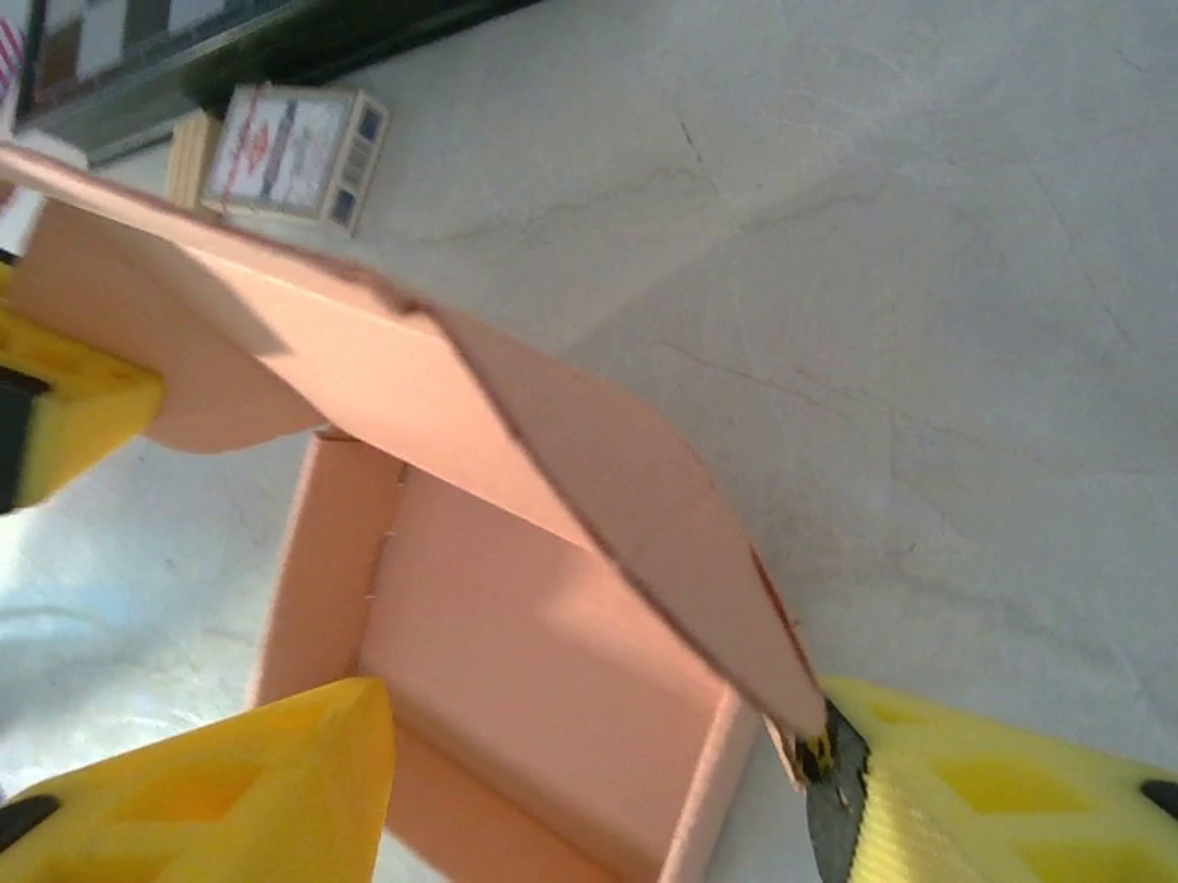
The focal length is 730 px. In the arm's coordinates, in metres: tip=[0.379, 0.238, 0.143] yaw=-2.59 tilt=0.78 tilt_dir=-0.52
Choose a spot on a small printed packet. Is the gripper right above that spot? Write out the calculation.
Small printed packet: pixel (295, 138)
Going straight down, the gripper lands at: (786, 648)
Offset right in the picture ≈ -0.194 m
Offset up in the picture ≈ 0.215 m
Picture right, in the arm's axes = (cos(yaw), sin(yaw)) = (cos(-2.59), sin(-2.59)) = (-0.852, -0.524)
Picture up, in the arm's axes = (-sin(yaw), cos(yaw)) = (0.524, -0.852)
Move = offset right × picture right + offset up × picture up = -0.194 × (-0.852, -0.524) + 0.215 × (0.524, -0.852) = (0.278, -0.082) m
New position = tip + move = (0.379, 0.238) + (0.278, -0.082) = (0.657, 0.156) m
Length of the move = √(0.278² + (-0.082)²) = 0.290 m
Lined up (within 0.02 m)? 0.290 ≥ 0.02, so no
